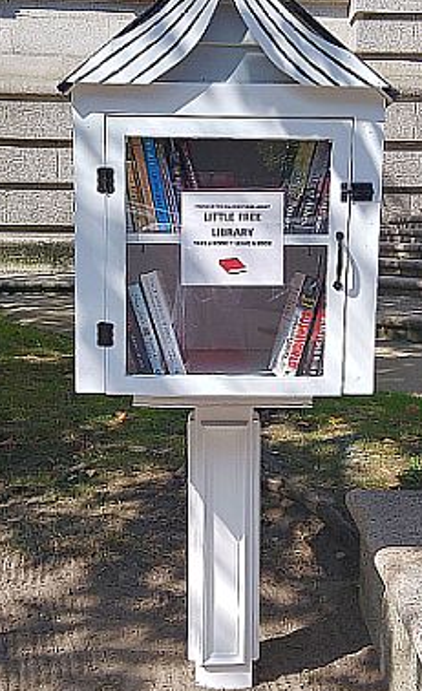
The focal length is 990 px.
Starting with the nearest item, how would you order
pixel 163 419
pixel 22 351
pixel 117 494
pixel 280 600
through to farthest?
pixel 280 600
pixel 117 494
pixel 163 419
pixel 22 351

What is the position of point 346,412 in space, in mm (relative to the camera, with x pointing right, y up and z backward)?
(777, -382, -5671)

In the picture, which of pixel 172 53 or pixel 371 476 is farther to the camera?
pixel 371 476

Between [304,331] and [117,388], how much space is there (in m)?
0.54

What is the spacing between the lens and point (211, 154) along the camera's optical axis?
2.70m

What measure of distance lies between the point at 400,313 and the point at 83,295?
627cm

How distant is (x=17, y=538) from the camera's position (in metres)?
4.04

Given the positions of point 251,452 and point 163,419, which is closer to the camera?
point 251,452

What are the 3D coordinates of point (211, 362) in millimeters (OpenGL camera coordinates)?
(1, -48, -2788)

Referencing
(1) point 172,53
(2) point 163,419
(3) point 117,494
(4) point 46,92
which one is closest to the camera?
(1) point 172,53

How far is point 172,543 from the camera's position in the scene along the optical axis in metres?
4.06

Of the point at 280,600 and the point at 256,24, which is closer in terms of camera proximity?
the point at 256,24

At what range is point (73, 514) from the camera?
4.25m

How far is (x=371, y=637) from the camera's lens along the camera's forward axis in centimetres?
343

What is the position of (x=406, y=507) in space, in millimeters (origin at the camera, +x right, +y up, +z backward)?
(691, -570, -3489)

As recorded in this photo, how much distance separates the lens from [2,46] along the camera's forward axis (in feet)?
39.0

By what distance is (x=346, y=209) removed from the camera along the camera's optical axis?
2651 mm

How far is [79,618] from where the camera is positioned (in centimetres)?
355

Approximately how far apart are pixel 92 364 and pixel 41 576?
4.58 feet

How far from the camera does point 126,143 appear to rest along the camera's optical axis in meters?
2.63

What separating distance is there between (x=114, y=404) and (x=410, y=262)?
515cm

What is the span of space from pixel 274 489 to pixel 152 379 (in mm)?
1960

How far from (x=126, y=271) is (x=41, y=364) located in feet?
13.7
